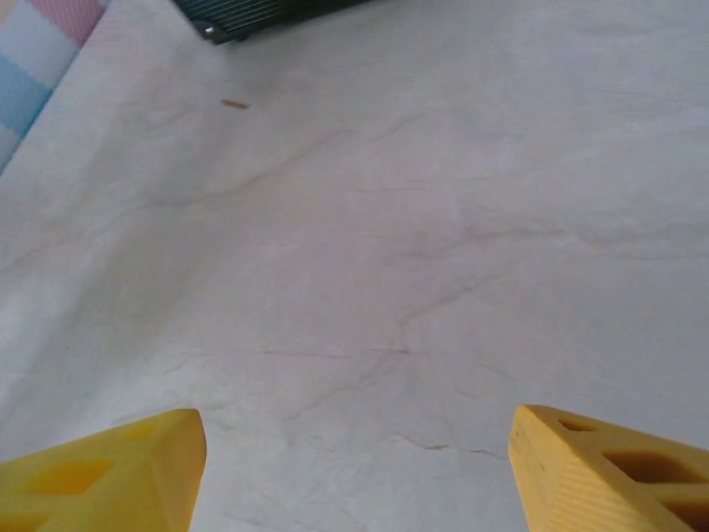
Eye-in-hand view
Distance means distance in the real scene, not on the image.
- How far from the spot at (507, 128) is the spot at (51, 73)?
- ~71.1cm
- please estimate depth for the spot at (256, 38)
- ~45.4cm
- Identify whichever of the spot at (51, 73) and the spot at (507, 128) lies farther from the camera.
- the spot at (51, 73)
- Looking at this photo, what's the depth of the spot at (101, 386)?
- ~34.6cm
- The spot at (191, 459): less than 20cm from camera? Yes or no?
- yes
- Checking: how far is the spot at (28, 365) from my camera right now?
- ~39.5cm
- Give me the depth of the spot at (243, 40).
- ~46.2cm
